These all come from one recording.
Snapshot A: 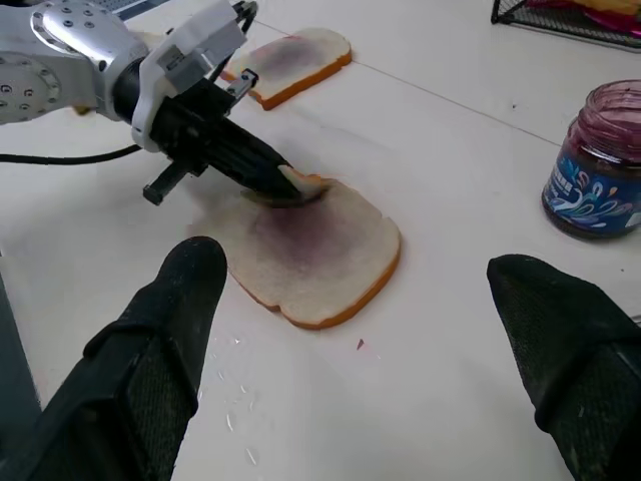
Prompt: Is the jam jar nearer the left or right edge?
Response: right

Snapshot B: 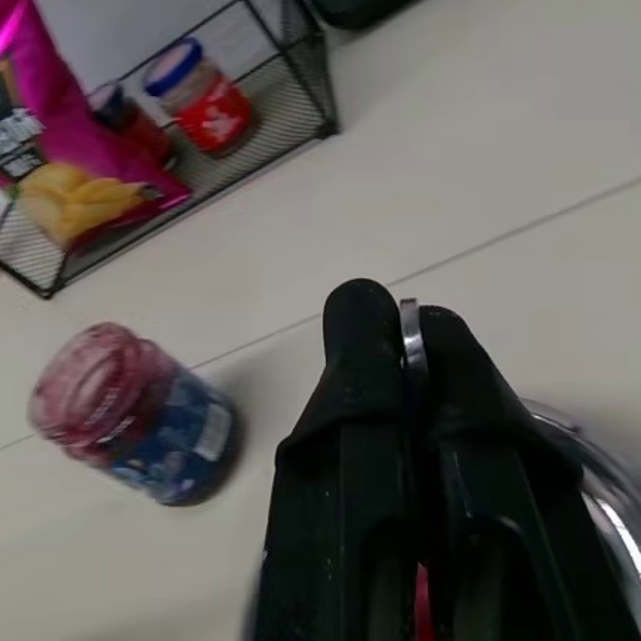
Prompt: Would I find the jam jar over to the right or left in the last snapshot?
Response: left

